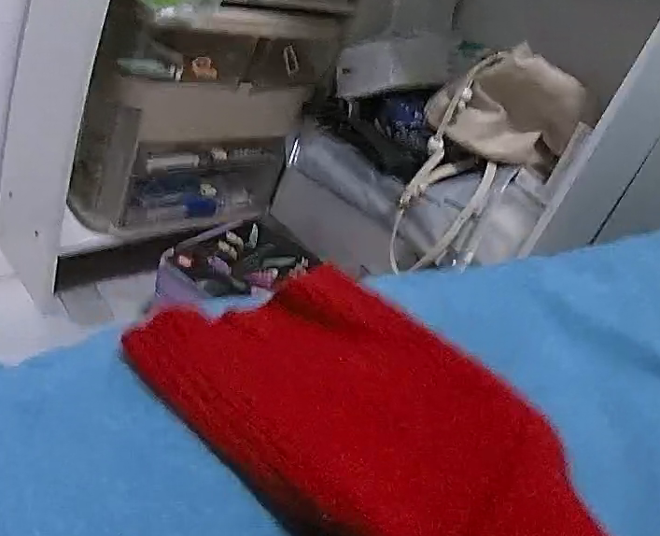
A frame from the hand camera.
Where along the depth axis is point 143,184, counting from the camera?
30.5 inches.
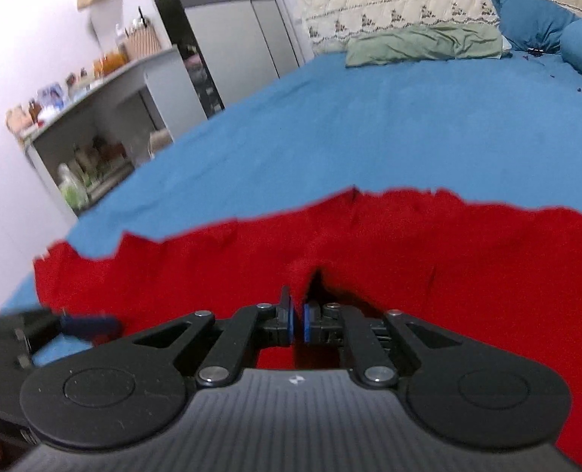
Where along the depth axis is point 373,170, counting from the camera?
11.7 inches.
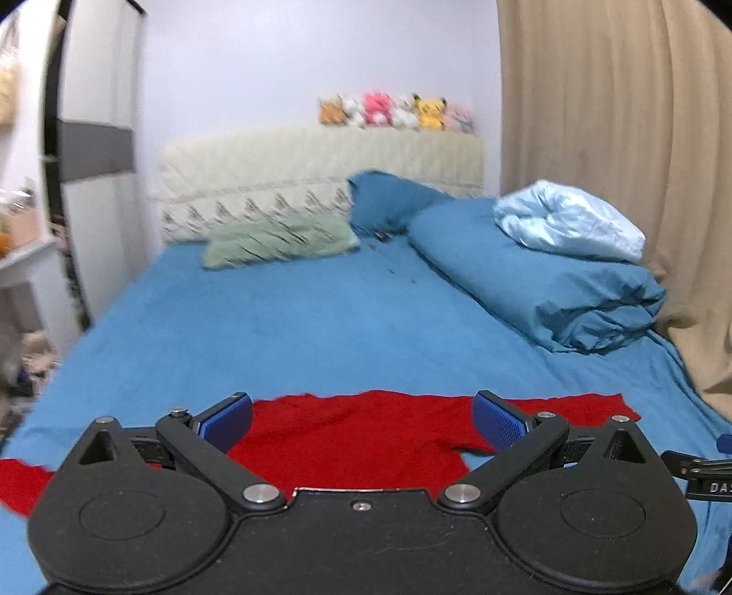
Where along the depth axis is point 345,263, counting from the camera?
50.6 inches.
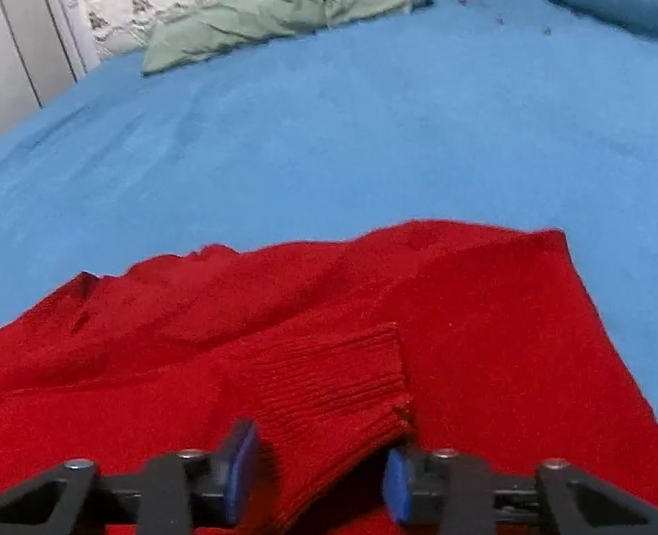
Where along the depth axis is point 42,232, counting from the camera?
15.1 inches.
